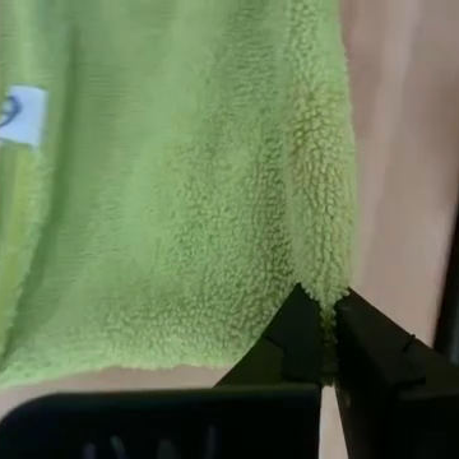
the green cloth at (174, 209) distance from the small white tag at (18, 128) - 62 millimetres.
the small white tag at (18, 128) tip-to-tip length - 21 millimetres.
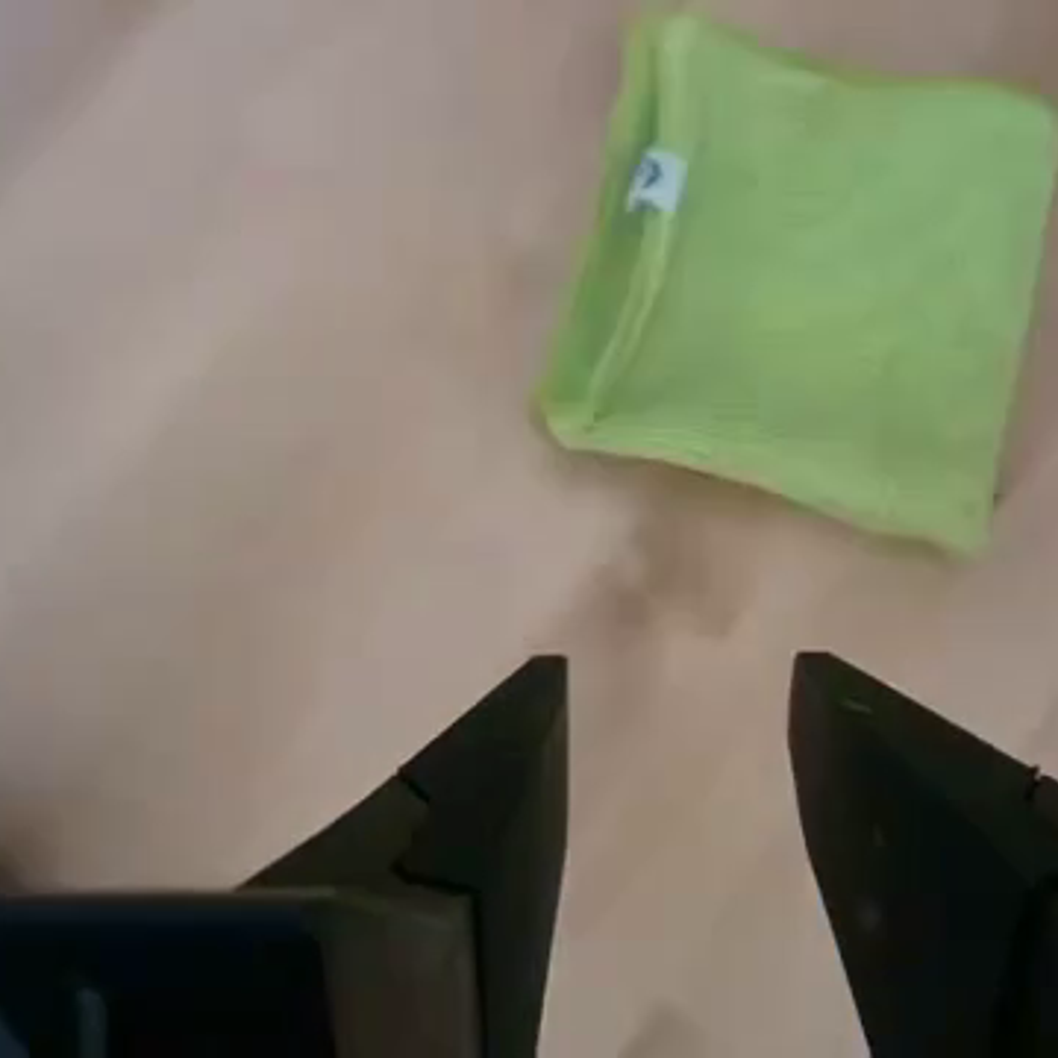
the small white tag at (659, 180) distance from the green cloth at (794, 327) - 64 millimetres.
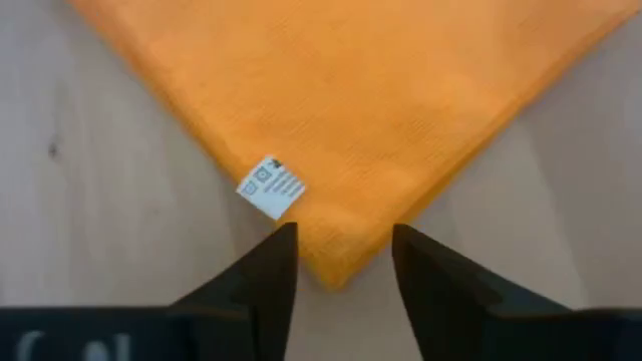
the small white tag at (271, 187) distance from the orange towel at (368, 89) - 62 millimetres.
